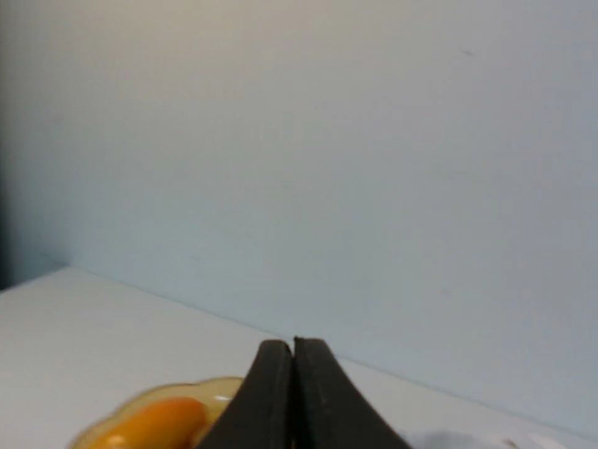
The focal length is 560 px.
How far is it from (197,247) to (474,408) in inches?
27.11

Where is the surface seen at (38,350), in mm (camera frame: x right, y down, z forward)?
(-313, 152, 660)

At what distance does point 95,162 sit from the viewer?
820mm

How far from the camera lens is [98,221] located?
33.59 inches

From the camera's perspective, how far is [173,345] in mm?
699

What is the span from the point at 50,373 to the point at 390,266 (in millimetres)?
401

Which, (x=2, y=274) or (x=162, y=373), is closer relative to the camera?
(x=162, y=373)

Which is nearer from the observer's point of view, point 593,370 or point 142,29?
point 593,370

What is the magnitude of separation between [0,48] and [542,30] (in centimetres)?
75.1

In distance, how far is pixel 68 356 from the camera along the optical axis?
0.655 metres

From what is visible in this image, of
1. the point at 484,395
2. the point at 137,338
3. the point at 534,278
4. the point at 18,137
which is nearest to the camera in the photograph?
the point at 484,395

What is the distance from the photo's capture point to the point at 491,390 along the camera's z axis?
0.098m

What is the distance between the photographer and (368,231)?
643mm

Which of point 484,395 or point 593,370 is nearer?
point 484,395

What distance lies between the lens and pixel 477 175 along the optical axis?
566mm

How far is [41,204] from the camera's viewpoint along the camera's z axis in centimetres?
91.2

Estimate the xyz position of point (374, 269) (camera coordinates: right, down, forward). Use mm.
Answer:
(86, 51, 654)

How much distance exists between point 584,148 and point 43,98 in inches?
28.28

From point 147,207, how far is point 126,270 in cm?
12.2

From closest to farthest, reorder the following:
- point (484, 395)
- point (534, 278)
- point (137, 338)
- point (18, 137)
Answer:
point (484, 395), point (534, 278), point (137, 338), point (18, 137)

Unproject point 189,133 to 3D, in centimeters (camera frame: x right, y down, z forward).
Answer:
(-14.2, -11.7, 72.4)

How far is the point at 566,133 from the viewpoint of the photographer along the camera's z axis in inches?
20.35

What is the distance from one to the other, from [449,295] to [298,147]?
0.771ft
